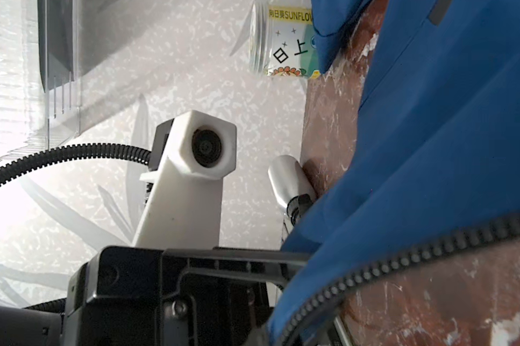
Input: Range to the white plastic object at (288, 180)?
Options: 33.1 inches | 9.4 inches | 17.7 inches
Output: 17.7 inches
